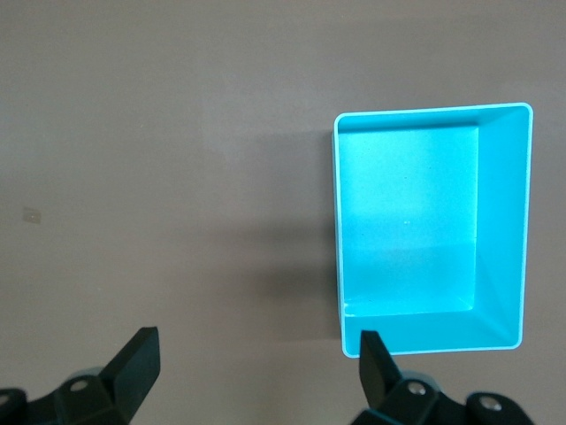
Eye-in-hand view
Q1. What distance separates the surface at x=98, y=196 from the camera in centimeters?
A1. around 52.6cm

Q2. What distance separates the surface at x=456, y=256 from the camera in centimeters?
A2. around 53.6cm

Q3. What distance separates the surface at x=47, y=267 from the camera in centimeters?
A3. around 54.2cm

Q4. What distance separates the surface at x=120, y=183 from the camera in centimeters?
A4. around 52.3cm

Q5. What distance separates the surface at x=3, y=196 from the camera in centimeters?
A5. around 52.6cm

